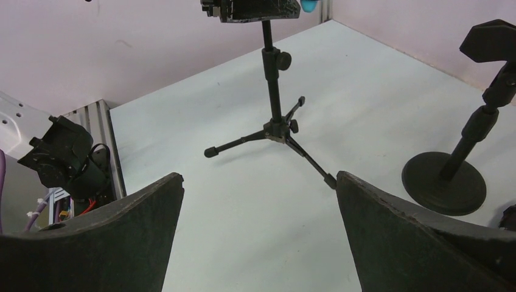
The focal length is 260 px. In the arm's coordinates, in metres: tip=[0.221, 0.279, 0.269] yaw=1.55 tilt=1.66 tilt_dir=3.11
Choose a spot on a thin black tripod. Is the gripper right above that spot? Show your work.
Thin black tripod: pixel (276, 130)
Spot straight below the gripper: below the picture
Gap right in the picture ≈ 0.003 m
Gap up in the picture ≈ 0.204 m
Picture right, in the arm's axes = (cos(yaw), sin(yaw)) = (cos(1.55), sin(1.55)) = (0.021, 1.000)
Picture up, in the arm's axes = (-sin(yaw), cos(yaw)) = (-1.000, 0.021)
Move = gap right × picture right + gap up × picture up = 0.003 × (0.021, 1.000) + 0.204 × (-1.000, 0.021) = (-0.204, 0.007) m
Target = tip + move = (0.221, 0.279) + (-0.204, 0.007) = (0.017, 0.286) m
Length of the move = √((-0.204)² + 0.007²) = 0.204 m
Lined up (within 0.02 m)? 0.204 ≥ 0.02, so no
